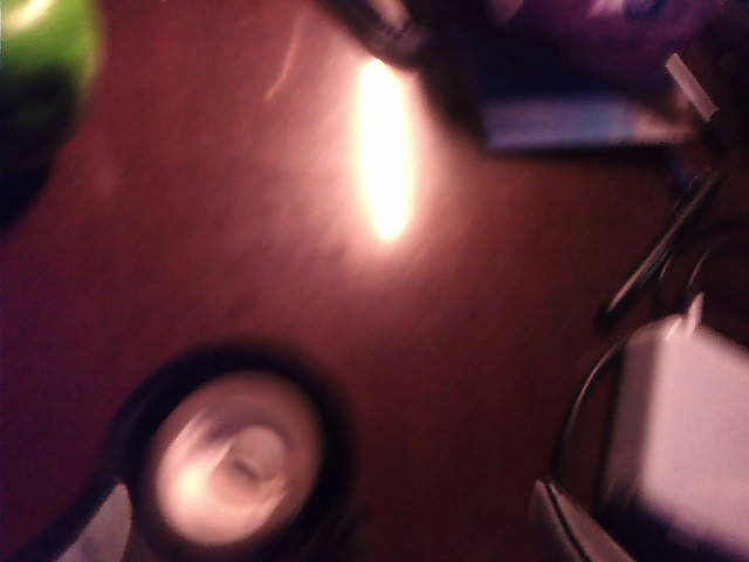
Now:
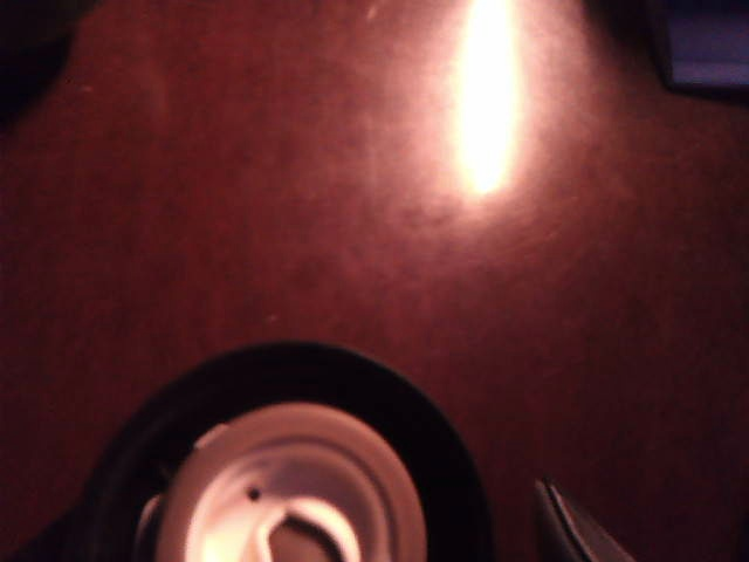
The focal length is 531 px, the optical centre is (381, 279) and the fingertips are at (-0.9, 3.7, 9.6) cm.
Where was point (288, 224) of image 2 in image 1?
[226, 267]
